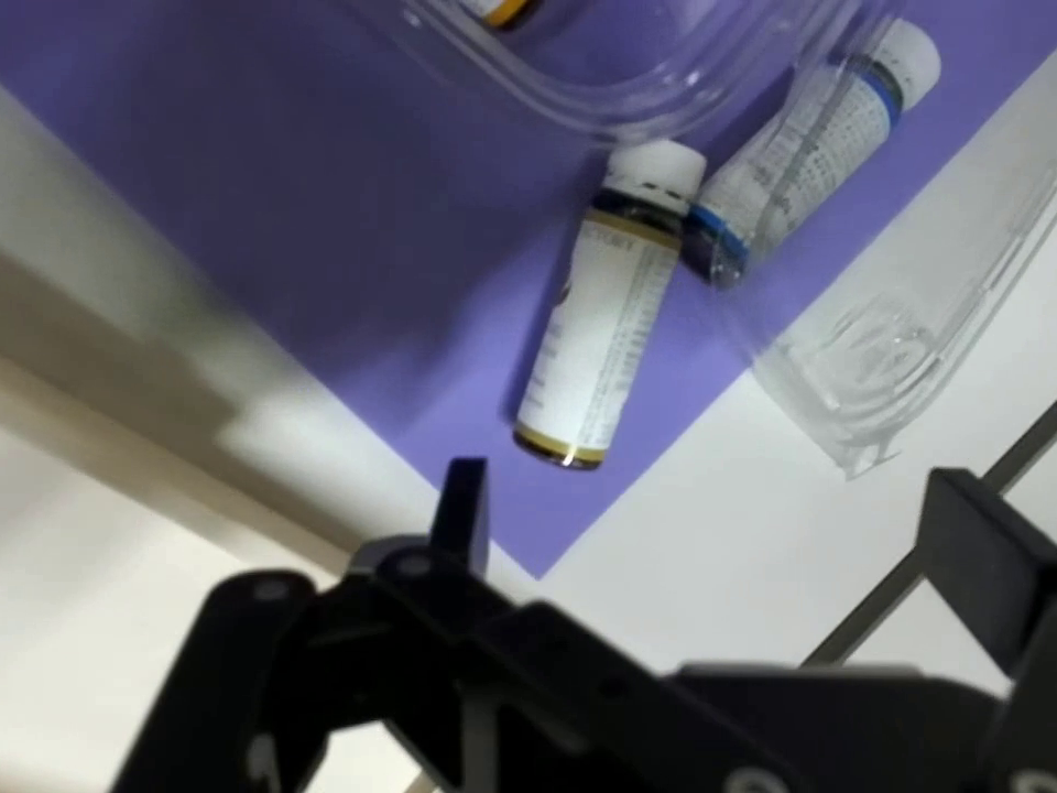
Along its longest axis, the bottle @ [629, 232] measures 0.080 m.
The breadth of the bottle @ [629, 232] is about 0.023 m.
